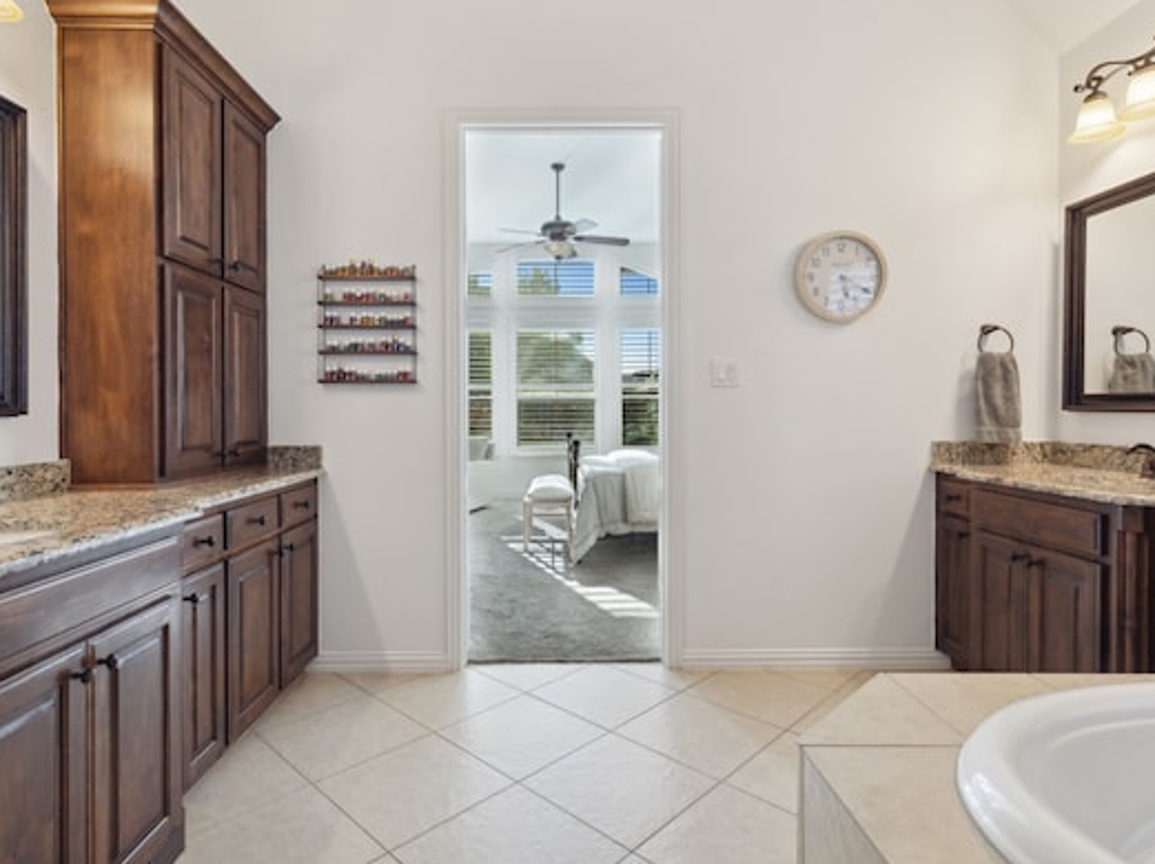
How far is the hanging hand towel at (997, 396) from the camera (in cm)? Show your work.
Edge pixels: (996, 350), (996, 442)
True size ≈ 37.4 cm
Size in the image = 442 - 350 = 92 px
Focal length ≈ 600 px
Distance from the camera = focal length × true size / size in the image = 600 × 37.4 / 92 = 243.9 cm
